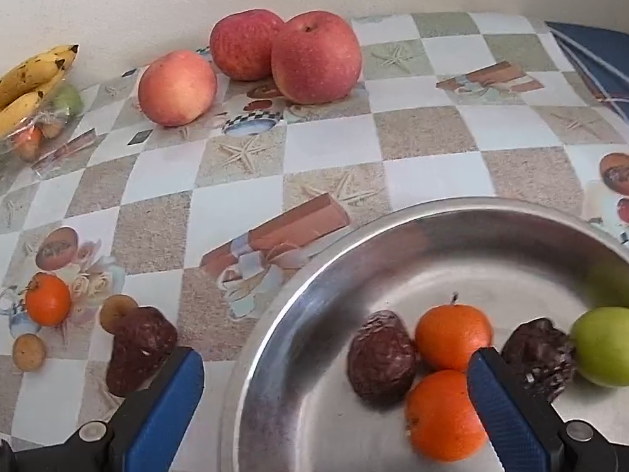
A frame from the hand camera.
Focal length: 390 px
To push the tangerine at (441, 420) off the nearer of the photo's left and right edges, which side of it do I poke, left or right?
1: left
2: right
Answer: 1
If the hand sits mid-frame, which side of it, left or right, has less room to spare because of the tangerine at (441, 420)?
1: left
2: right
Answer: 2
